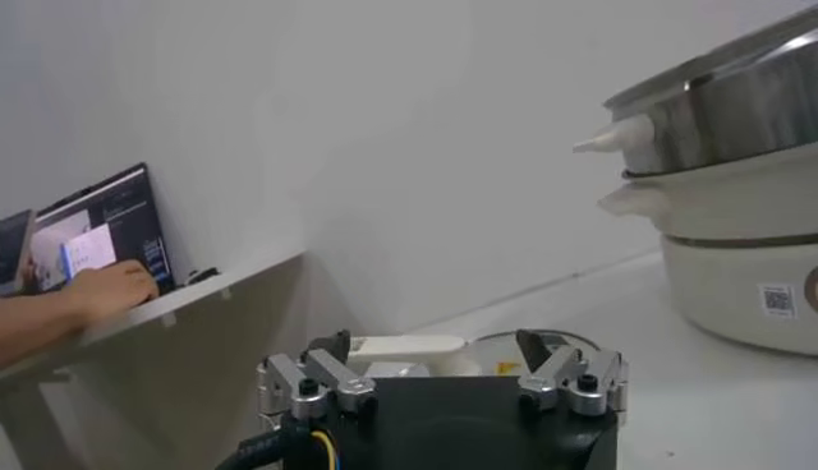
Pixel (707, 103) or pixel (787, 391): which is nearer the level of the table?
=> Pixel (787, 391).
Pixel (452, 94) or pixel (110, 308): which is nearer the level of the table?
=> Pixel (110, 308).
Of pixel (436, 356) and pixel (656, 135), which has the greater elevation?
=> Pixel (656, 135).
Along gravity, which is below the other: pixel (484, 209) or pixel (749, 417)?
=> Pixel (749, 417).
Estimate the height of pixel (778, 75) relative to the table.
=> 19.7 centimeters.
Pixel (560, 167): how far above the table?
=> 16.7 centimeters.
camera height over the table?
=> 21.6 centimeters.
